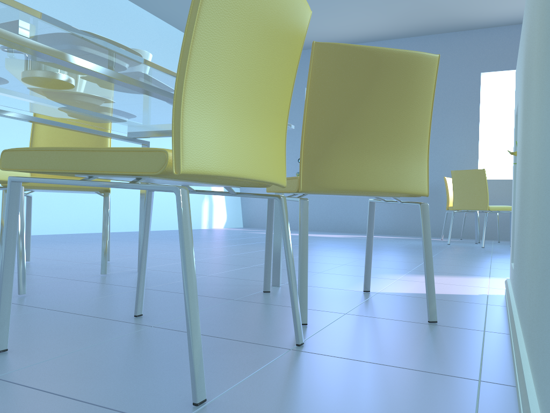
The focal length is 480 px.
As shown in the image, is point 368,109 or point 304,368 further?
point 368,109

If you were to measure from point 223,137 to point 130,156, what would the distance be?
0.49 feet

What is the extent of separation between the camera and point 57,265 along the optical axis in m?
2.14

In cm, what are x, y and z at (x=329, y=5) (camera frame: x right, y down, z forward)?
(59, -217, 514)

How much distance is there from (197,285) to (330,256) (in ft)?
4.50

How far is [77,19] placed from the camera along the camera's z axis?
4.48 metres

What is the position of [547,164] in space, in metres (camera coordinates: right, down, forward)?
(0.31, -0.05, 0.54)

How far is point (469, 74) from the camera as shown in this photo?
5709 mm

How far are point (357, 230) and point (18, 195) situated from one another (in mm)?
5600

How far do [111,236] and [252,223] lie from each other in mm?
2992

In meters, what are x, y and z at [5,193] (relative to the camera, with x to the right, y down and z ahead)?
(-1.02, -0.05, 1.80)

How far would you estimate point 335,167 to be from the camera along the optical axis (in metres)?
1.22

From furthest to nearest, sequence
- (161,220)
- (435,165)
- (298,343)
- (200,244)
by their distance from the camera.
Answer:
(435,165) → (161,220) → (200,244) → (298,343)

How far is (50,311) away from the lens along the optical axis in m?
1.24

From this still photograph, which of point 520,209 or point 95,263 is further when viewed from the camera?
point 95,263

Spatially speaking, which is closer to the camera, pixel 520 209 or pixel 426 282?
pixel 520 209

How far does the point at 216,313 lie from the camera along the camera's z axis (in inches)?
50.3

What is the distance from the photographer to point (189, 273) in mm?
696

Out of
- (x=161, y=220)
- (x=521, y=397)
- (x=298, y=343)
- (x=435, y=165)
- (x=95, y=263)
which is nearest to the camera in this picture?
(x=521, y=397)

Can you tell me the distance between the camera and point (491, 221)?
5582 mm

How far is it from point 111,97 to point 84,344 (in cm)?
69

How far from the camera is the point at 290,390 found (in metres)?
0.75

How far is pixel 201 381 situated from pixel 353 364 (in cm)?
32
